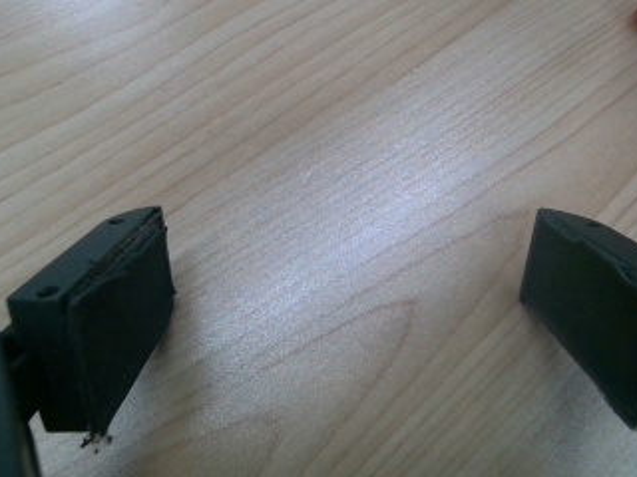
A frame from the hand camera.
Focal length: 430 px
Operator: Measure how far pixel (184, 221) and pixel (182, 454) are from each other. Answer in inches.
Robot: ~2.1 in
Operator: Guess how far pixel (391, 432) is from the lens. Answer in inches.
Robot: I'd say 3.5 in.
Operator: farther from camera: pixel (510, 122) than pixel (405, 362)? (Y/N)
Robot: Y.
